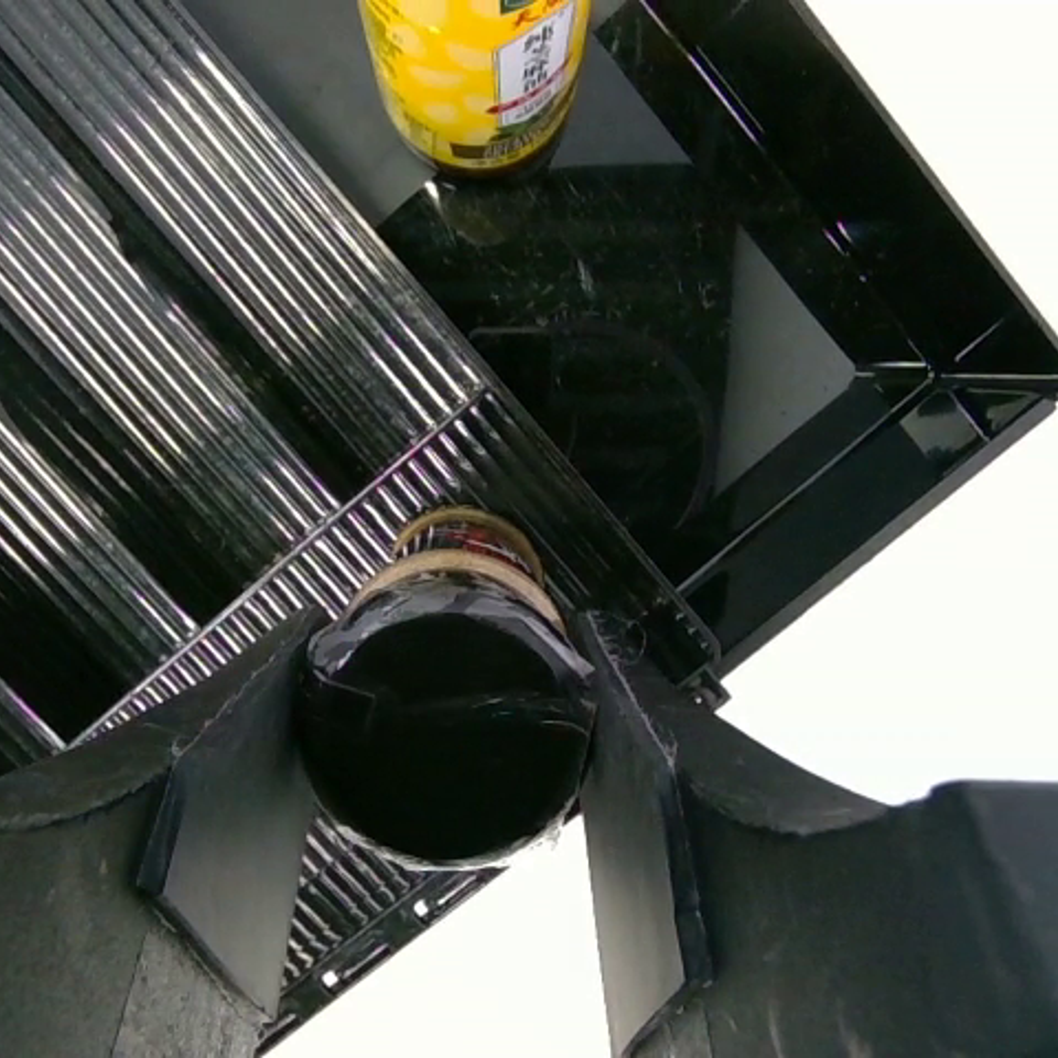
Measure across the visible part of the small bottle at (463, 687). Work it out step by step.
True span ≈ 4.0 cm
Endpoints: (305, 760), (566, 641)
Span in pixels = √((566 − 305)² + (760 − 641)²) = 287 px
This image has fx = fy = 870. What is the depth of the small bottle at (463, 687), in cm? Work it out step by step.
Distance = focal length × true span ÷ span in pixels = 870 × 4.0 ÷ 287 = 12.1 cm
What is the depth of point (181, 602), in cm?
21.3
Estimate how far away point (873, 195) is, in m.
0.180
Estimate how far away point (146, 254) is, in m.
0.202
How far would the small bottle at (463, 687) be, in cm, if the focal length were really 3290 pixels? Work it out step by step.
Distance = focal length × true span ÷ span in pixels = 3290 × 4.0 ÷ 287 = 45.9 cm
